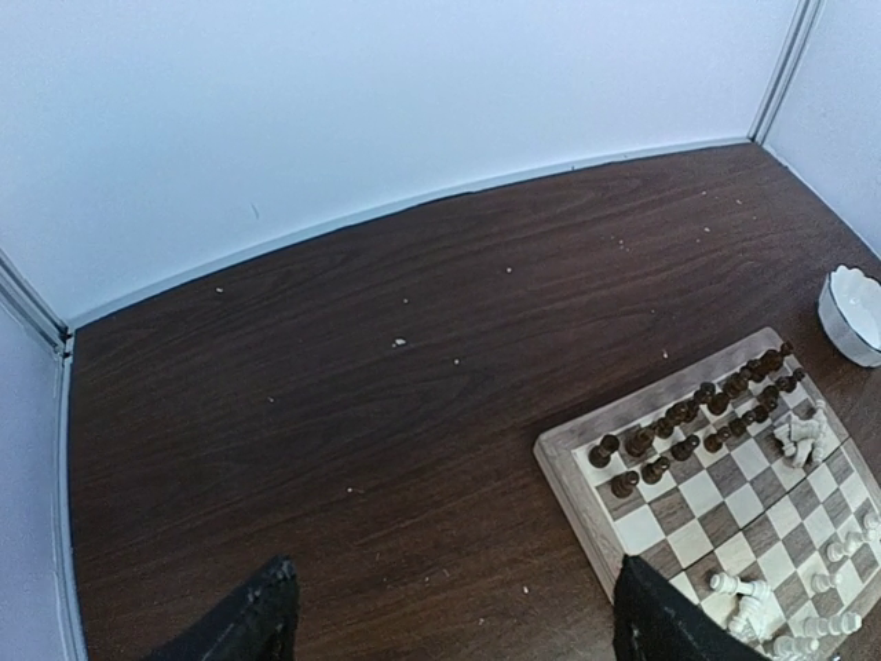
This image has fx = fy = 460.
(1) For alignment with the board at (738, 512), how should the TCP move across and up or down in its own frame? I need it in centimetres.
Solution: 22.1 right; 15.8 down
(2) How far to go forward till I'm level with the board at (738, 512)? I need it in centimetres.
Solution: 16.0
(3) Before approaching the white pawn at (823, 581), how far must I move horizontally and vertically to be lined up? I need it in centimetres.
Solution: 30.1 right; 19.7 down
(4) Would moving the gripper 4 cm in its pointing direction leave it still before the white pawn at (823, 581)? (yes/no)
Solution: Yes.
